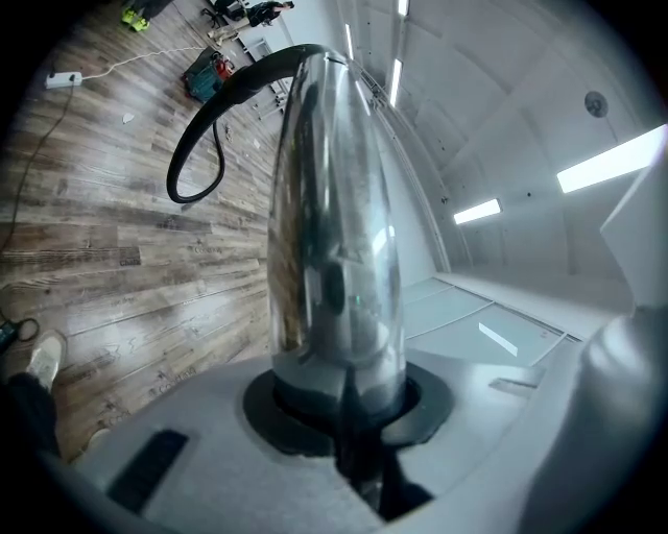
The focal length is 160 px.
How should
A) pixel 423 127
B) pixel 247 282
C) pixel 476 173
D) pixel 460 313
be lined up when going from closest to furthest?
pixel 247 282
pixel 460 313
pixel 476 173
pixel 423 127

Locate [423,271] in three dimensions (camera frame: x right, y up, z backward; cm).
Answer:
(224.4, -20.6, -399.3)

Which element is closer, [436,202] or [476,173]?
[476,173]

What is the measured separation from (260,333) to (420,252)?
13.454ft

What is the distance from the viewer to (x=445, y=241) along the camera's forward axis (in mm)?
3693

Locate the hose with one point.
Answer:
(198, 155)

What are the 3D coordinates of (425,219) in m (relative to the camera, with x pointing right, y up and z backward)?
(2.311, 1.211, -3.921)

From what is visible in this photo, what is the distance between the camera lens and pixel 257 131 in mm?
2016

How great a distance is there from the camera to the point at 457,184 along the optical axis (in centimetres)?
315.3

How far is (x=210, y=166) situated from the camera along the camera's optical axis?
38.31 inches

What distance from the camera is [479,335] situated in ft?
4.172

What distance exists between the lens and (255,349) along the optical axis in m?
0.935

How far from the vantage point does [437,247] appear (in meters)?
3.612

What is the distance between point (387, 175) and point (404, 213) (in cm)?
115.8

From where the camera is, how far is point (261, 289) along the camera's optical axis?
1247 millimetres

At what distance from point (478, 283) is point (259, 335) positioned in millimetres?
3336

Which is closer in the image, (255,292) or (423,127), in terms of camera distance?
(255,292)

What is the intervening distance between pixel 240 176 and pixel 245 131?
1.047 m
